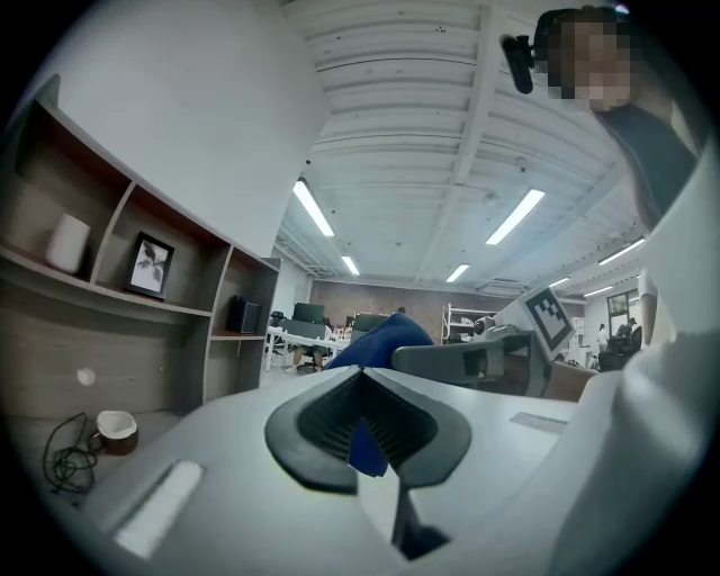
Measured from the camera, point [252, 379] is 0.57 m away.
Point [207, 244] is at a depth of 0.42 m.
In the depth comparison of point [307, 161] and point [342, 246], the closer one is point [307, 161].
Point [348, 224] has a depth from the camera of 3.14 m.
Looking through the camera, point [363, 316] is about 2.77 m away.
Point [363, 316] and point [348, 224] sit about 1.76 m from each other.
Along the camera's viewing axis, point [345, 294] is 5.21 m out.
